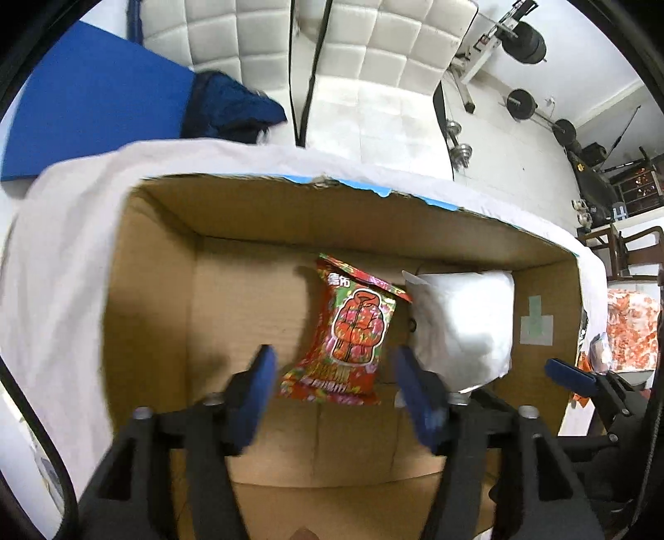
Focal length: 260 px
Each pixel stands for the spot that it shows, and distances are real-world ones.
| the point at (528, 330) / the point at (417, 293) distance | 139mm |
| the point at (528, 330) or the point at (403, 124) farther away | the point at (403, 124) |
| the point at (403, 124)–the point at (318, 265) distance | 646mm |
